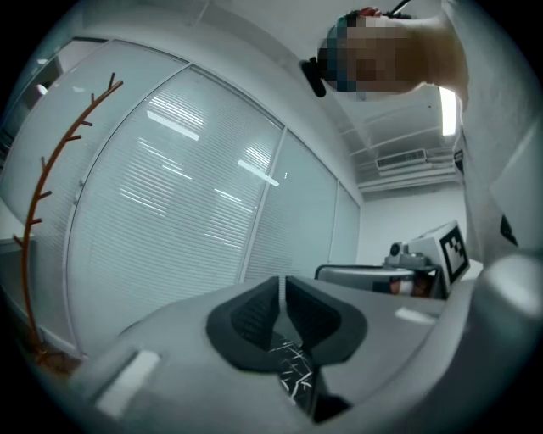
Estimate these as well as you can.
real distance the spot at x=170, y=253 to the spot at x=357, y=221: 9.9 ft
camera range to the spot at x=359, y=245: 8.0 ft
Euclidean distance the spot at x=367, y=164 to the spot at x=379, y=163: 1.9 ft
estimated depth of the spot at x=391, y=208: 7.4 ft
